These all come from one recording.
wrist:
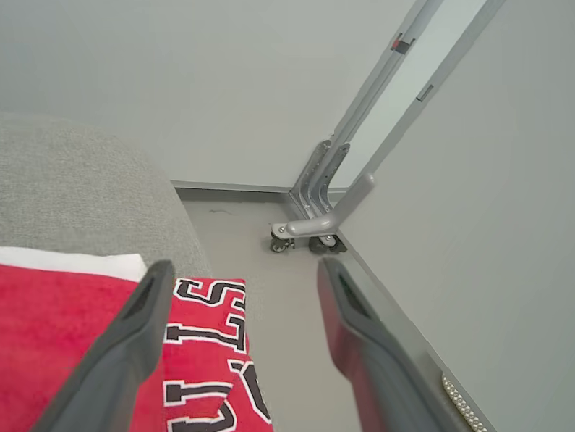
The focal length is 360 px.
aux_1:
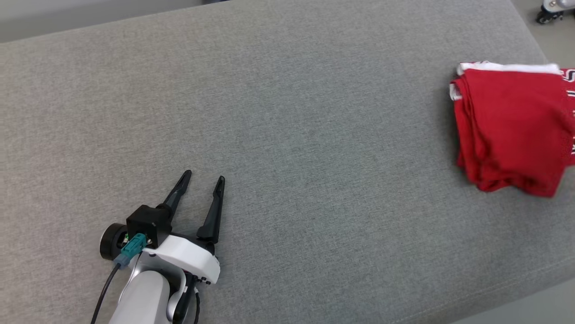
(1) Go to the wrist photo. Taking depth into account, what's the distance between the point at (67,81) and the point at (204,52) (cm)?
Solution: 23.0
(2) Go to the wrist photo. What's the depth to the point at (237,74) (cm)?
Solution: 67.0
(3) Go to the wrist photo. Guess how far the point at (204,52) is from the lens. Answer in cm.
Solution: 61.6
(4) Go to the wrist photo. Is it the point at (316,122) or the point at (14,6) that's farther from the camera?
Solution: point at (316,122)
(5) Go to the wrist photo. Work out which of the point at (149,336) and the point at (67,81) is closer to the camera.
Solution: point at (149,336)
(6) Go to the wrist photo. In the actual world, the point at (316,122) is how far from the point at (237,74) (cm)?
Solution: 23.9
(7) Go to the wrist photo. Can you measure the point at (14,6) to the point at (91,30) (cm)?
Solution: 10.1
